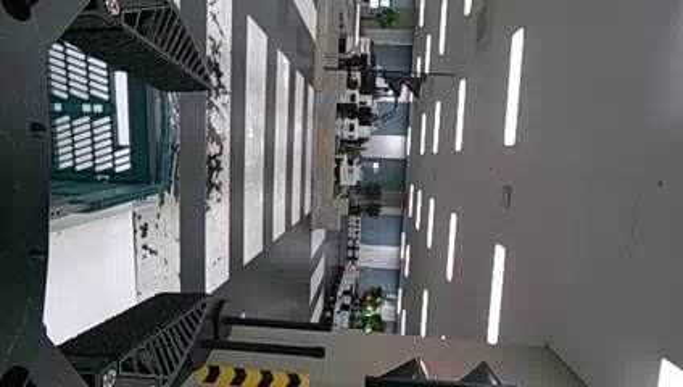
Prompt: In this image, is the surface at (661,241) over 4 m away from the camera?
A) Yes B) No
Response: B

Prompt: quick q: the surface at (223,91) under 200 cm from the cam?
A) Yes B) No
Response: B

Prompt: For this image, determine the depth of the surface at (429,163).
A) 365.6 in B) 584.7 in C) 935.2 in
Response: A

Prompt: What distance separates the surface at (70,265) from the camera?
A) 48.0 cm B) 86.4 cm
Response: A

